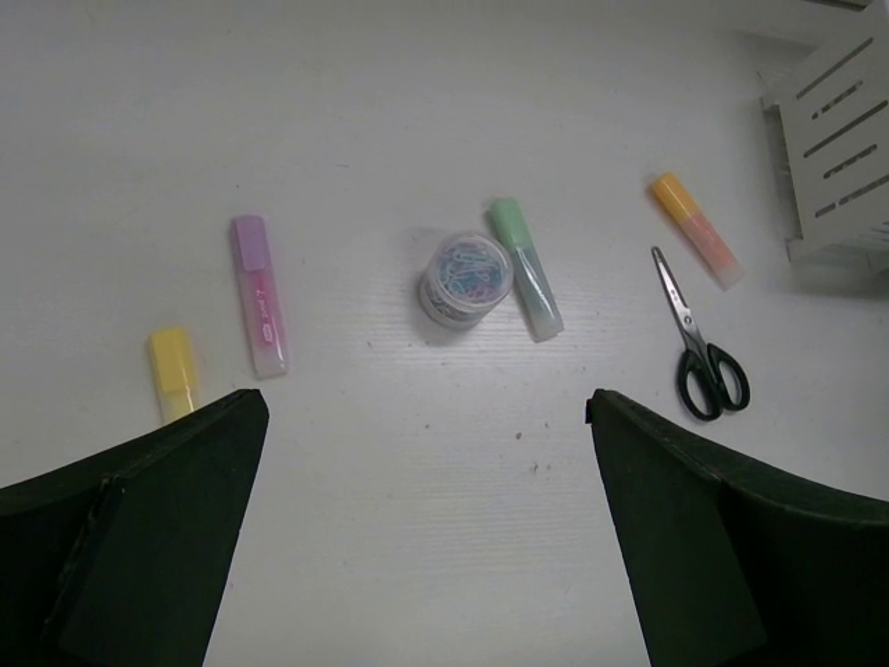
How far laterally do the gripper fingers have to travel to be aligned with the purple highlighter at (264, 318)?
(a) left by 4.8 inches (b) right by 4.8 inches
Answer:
(a)
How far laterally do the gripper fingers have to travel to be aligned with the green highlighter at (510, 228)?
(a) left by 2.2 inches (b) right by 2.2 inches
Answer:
(b)
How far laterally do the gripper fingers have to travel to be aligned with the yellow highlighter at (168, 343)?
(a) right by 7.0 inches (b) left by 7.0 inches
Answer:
(b)
